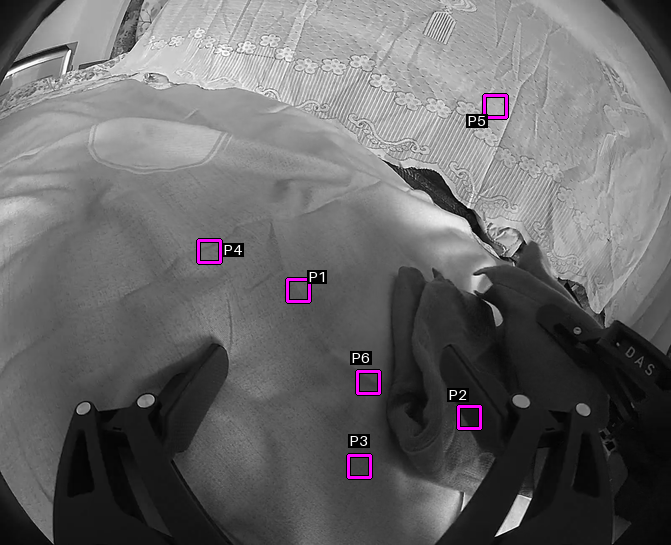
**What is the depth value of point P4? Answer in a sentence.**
I'd say 5.2 inches.

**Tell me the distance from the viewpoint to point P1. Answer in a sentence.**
I'd say 6.0 inches.

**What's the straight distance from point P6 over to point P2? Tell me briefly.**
Looks like 3.1 inches.

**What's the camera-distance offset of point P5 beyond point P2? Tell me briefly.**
Close to 10.9 inches.

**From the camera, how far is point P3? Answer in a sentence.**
It's about 4.1 inches away.

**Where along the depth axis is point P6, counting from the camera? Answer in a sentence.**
Its depth is about 5.7 inches.

